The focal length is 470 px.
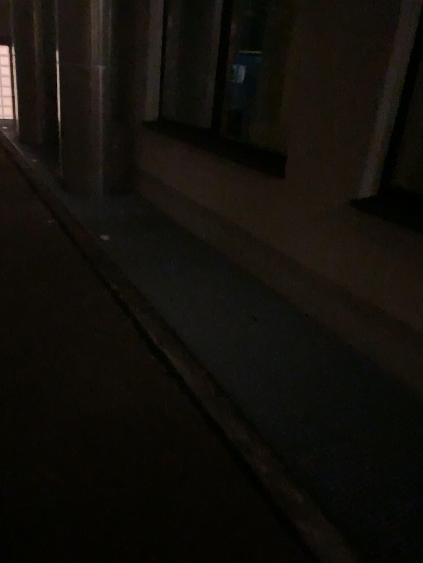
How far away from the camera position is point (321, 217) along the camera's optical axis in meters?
2.93

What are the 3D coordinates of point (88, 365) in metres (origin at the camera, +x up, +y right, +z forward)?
(-0.46, -0.62, 2.40)

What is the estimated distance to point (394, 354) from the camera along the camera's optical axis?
2521 mm

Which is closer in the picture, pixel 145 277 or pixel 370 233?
pixel 370 233

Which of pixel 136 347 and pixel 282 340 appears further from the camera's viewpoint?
pixel 282 340

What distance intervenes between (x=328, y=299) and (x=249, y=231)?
37.7 inches

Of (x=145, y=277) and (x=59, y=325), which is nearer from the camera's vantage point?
(x=59, y=325)

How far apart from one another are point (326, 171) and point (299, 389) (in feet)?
4.36

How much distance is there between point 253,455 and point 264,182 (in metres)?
2.08

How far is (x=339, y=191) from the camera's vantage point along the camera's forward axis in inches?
109

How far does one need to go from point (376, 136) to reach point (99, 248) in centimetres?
228

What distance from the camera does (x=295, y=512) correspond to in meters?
1.67

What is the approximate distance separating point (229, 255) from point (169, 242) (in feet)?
1.85

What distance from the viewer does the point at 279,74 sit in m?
3.97

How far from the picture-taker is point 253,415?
212 cm

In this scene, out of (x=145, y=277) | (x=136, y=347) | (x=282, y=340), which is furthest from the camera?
(x=145, y=277)

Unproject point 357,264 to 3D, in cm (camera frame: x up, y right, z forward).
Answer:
(7, 84, 270)

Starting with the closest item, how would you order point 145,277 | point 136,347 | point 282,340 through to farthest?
1. point 136,347
2. point 282,340
3. point 145,277

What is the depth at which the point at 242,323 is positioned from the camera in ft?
9.53

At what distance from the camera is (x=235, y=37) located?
399 cm

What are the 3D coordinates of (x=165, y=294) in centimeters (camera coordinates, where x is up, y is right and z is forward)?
(-13, -30, 316)

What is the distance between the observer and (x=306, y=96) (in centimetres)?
294

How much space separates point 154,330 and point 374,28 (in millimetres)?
1999
